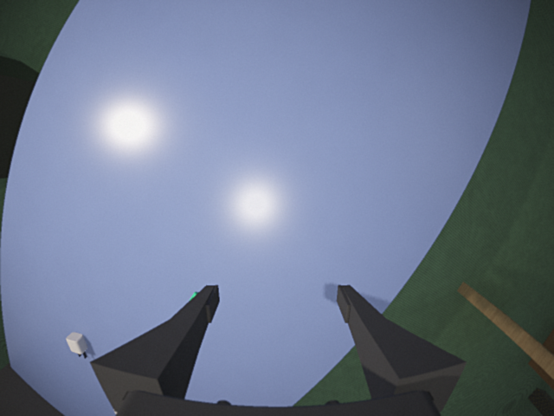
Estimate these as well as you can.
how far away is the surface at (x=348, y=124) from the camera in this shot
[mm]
229 mm

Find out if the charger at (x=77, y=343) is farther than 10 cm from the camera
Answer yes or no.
yes

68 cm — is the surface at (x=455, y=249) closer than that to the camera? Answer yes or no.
no

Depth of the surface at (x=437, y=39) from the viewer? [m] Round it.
0.21 m

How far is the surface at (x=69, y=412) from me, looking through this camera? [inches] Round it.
14 in

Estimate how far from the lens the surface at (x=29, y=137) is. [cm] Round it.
24 cm

